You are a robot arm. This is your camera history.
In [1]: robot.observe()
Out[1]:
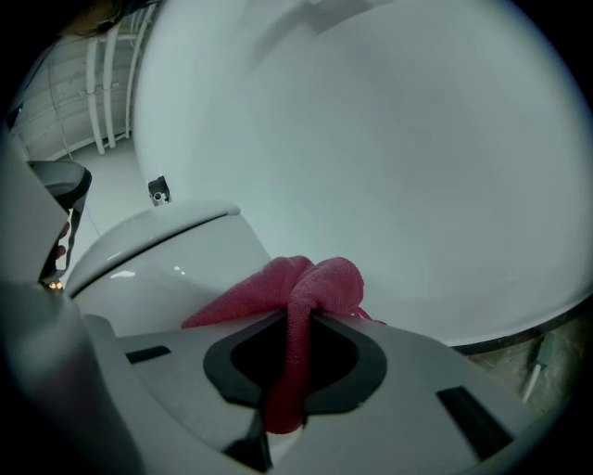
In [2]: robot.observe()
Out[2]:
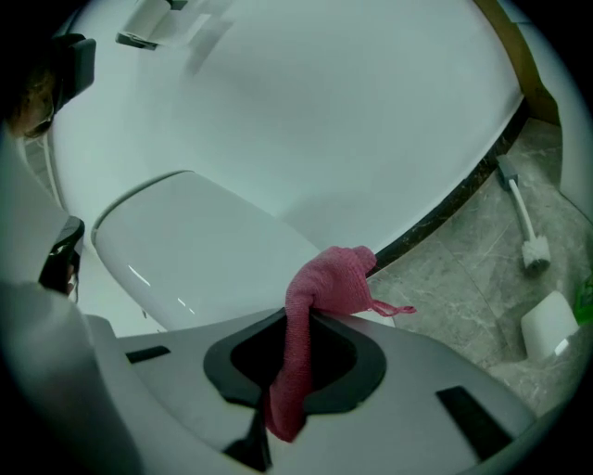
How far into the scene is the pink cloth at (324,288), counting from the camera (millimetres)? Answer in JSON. {"result_mm": 105}
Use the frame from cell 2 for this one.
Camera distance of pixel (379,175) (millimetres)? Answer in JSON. {"result_mm": 294}
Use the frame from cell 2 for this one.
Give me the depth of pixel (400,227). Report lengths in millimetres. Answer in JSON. {"result_mm": 374}
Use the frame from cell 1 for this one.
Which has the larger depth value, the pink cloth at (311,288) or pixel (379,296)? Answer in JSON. {"result": "pixel (379,296)"}
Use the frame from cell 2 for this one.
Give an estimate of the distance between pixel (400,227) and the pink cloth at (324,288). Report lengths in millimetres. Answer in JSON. {"result_mm": 408}
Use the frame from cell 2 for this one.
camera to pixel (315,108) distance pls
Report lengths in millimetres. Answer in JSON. {"result_mm": 220}
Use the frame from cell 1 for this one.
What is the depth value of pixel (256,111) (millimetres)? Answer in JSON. {"result_mm": 202}
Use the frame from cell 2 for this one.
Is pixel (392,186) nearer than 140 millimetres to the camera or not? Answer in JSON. {"result": false}
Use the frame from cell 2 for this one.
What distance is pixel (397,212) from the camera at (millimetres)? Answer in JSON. {"result_mm": 348}
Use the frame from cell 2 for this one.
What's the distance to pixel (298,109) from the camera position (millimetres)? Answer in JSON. {"result_mm": 225}
